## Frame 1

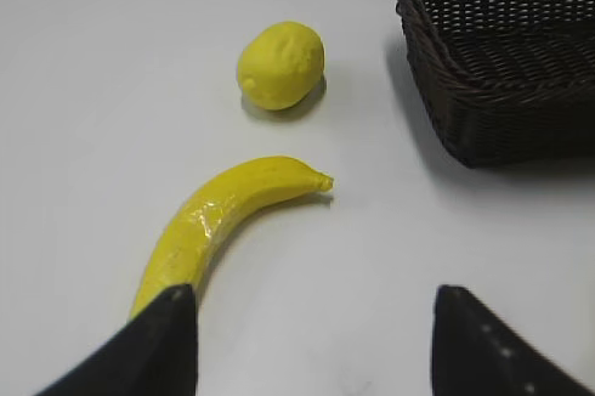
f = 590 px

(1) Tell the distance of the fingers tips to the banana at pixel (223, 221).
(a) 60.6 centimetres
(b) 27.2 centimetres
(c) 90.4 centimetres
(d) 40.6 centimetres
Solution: b
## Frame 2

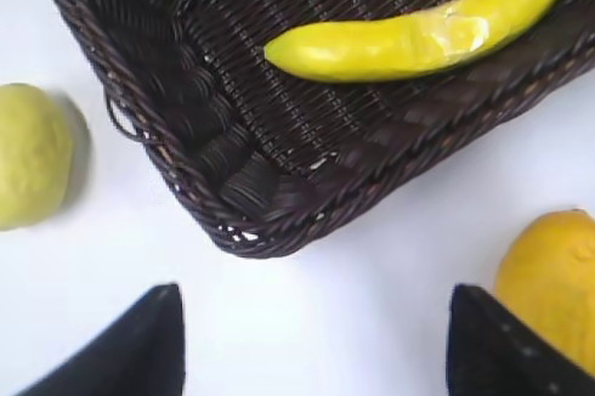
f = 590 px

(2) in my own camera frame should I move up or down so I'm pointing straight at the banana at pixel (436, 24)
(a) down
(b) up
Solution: b
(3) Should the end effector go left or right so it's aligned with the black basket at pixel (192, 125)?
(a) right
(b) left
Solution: b
